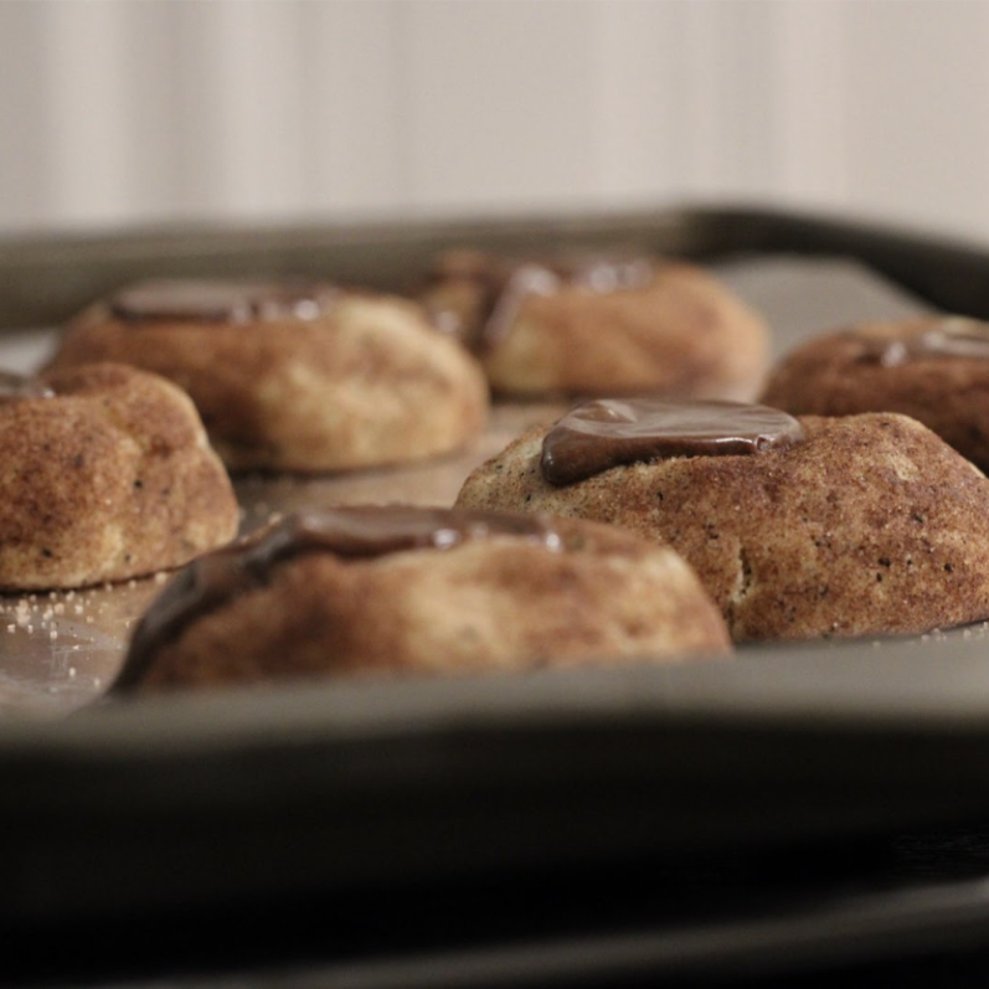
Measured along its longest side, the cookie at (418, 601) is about 2 in.
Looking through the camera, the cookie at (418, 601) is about 12 in away.
